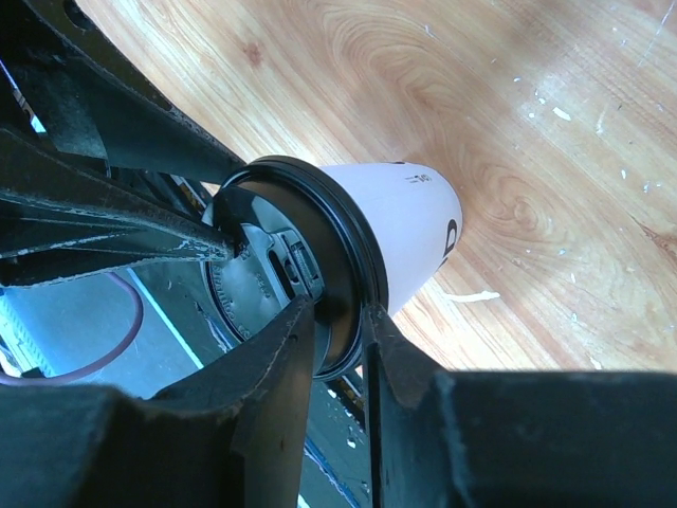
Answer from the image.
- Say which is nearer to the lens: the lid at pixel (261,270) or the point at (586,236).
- Should be the lid at pixel (261,270).
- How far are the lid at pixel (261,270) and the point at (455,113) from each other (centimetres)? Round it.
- Roughly 13 centimetres.
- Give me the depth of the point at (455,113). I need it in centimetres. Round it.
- 23 centimetres, roughly.
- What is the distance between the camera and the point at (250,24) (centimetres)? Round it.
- It's roughly 30 centimetres from the lens.
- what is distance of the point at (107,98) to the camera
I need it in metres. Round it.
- Somewhere near 0.16 metres.
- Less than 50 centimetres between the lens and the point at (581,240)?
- Yes.
